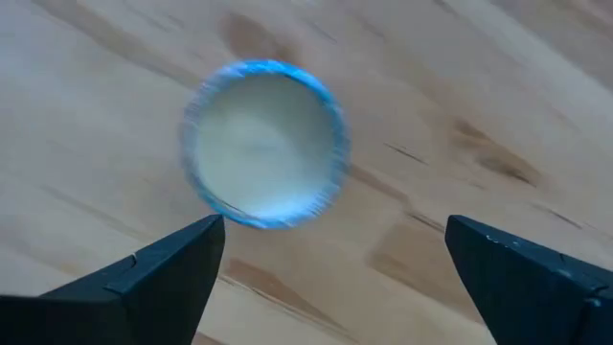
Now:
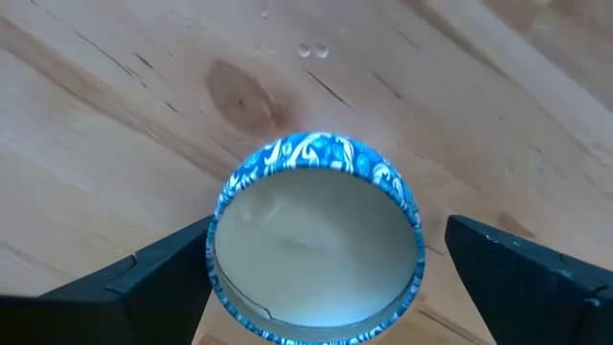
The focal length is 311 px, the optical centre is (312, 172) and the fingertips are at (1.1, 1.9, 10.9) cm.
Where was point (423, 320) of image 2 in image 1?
[412, 221]
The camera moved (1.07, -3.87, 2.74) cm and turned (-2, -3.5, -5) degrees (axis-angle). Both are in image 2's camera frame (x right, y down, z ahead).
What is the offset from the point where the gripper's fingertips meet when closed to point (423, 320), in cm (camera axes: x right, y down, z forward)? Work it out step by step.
Same point in image 1: (412, 221)
Lens distortion: small
Without the rotation = (412, 221) rotated by (2, 3.5, 5) degrees = (428, 220)
Shift in y = 220 - 320 = -100 px
Pixels from centre = 220 - 172 = 48 px
Depth = (focal length * move down - pixels from centre * move ahead) / shift = (311 * (-3.87) - 48 * 2.74) / (-100) = (-1203.57 - 131.52) / (-100) = -1335.09 / (-100) = 13.4 cm
Right of the camera = (x - centre x) * depth / focal length = (423 - 312) * 13.4 / 311 = 4.8 cm
Down from the camera = (y - centre y) * depth / focal length = (320 - 172) * 13.4 / 311 = 6.4 cm
Offset = (right, down, depth) - fingertips = (4.8, 6.4, 13.4) - (1.1, 1.9, 10.9) = (3.7, 4.5, 2.5) cm
Would closing now pinch that exact spot? no
